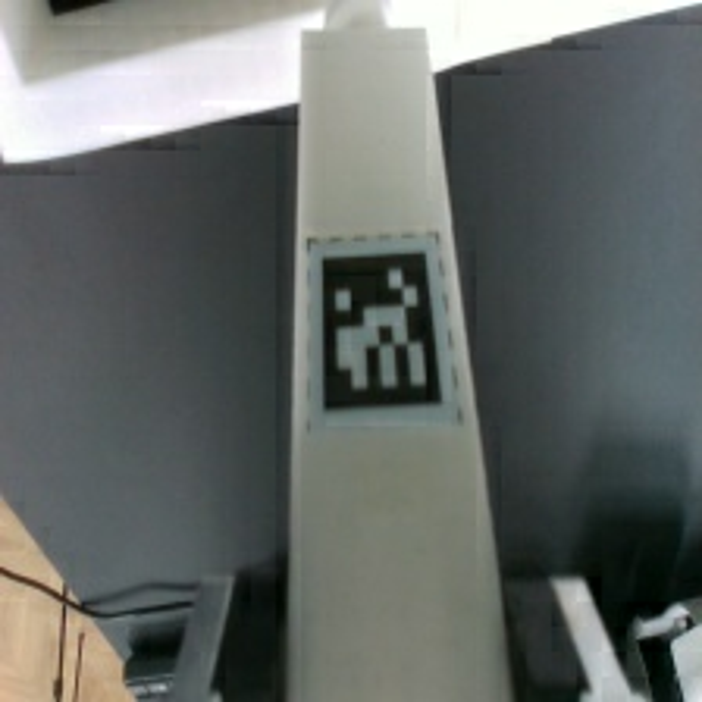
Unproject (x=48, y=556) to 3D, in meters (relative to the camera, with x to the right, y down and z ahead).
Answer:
(-0.245, 0.095, 0.396)

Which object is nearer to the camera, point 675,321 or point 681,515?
point 675,321

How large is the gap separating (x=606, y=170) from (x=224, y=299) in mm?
206

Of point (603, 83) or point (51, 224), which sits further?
point (51, 224)

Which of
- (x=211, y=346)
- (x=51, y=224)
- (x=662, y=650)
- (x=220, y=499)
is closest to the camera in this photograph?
(x=51, y=224)

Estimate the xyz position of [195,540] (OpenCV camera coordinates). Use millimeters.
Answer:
(-127, 87, 392)

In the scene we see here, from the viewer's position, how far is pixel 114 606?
1.425 feet

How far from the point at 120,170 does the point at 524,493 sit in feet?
0.984

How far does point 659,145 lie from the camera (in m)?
0.245

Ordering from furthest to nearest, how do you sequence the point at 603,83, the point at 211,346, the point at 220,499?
the point at 220,499 → the point at 211,346 → the point at 603,83

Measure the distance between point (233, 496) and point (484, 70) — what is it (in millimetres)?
246

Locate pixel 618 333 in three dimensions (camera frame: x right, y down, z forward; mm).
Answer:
(160, -4, 303)

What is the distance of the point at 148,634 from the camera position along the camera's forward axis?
46.0cm

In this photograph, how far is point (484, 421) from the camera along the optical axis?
0.338m

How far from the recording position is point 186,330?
0.955 feet

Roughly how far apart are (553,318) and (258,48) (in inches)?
7.73

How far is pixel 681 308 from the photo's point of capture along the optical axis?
295 millimetres

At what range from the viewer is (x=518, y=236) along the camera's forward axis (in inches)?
10.54

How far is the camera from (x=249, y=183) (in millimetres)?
247

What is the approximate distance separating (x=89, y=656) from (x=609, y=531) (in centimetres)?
175.4

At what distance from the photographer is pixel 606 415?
338 millimetres

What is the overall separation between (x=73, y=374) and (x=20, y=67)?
0.464 feet
